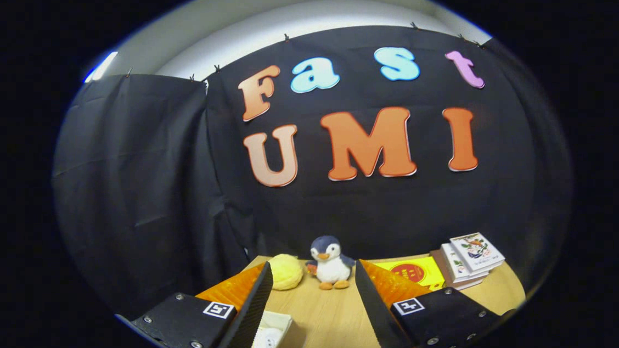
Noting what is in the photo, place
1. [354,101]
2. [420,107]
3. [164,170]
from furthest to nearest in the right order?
1. [164,170]
2. [354,101]
3. [420,107]

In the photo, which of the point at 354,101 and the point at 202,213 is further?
the point at 202,213

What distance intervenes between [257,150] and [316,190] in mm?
408

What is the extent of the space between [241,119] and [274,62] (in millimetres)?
433

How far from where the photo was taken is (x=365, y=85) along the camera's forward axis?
0.66 m

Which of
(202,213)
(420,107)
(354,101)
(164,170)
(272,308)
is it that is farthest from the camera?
(202,213)

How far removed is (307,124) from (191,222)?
93.0 centimetres

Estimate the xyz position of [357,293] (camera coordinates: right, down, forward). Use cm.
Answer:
(15.8, 44.4, 44.8)

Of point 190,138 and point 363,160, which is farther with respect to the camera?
point 190,138

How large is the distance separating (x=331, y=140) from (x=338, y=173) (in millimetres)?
163

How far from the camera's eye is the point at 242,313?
6.3cm

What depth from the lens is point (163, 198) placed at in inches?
29.66

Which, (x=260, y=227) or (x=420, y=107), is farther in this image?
(x=260, y=227)

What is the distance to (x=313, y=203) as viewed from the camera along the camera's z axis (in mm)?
843

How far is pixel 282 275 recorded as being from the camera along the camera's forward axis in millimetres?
524

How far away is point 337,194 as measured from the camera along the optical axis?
2.576 feet

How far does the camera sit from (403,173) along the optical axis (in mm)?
653

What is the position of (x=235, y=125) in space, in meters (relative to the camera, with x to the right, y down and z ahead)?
(-0.446, -0.347, 1.001)

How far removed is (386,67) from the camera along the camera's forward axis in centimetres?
60.1

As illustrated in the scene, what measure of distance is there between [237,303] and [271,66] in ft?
3.66

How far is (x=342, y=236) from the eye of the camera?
0.80 meters

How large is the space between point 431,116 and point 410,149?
191 millimetres

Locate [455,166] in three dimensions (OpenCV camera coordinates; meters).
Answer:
(0.586, -0.053, 0.554)
